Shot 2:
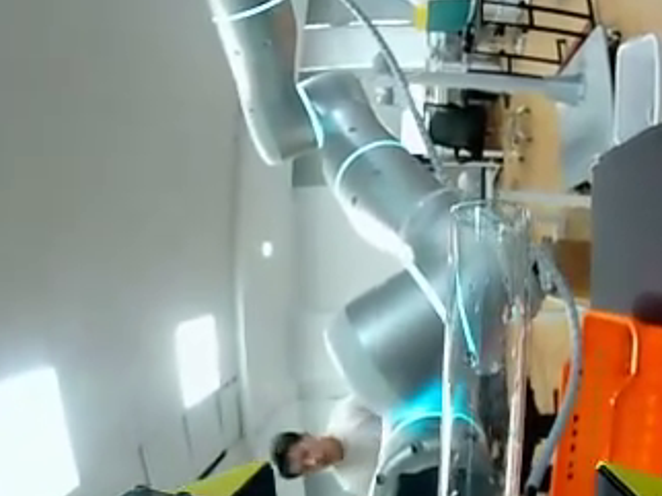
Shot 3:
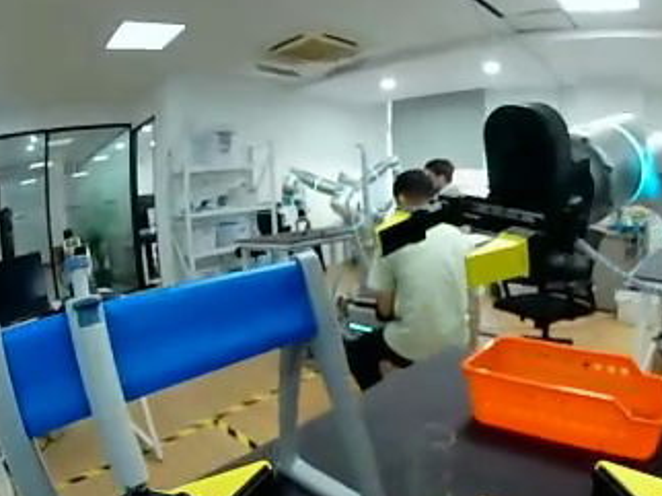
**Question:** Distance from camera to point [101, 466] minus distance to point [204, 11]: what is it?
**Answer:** Just about -4.3ft.

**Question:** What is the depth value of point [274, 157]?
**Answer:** Approximately 18.0ft.

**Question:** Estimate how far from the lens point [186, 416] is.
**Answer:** That's 7.1ft.

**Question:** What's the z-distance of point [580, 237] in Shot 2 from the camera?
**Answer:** About 7.5ft.

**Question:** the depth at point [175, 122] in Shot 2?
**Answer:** About 9.6ft.

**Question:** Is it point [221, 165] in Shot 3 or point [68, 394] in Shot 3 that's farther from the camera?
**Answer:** The more distant is point [221, 165] in Shot 3.

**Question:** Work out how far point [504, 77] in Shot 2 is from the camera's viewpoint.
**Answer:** It's roughly 7.1ft from the lens.

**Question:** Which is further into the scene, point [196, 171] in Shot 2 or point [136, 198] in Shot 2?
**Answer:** Farther: point [196, 171] in Shot 2

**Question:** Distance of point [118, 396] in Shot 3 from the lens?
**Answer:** That's 0.8ft.

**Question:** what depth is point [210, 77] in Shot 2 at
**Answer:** The camera is 11.2ft from point [210, 77] in Shot 2.

